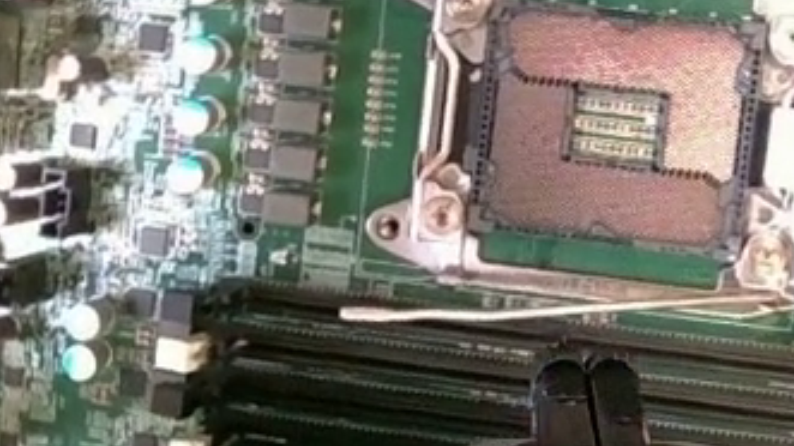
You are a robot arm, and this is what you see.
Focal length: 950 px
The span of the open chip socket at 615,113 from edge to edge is 58 millimetres.
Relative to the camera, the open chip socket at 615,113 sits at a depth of 205 millimetres.
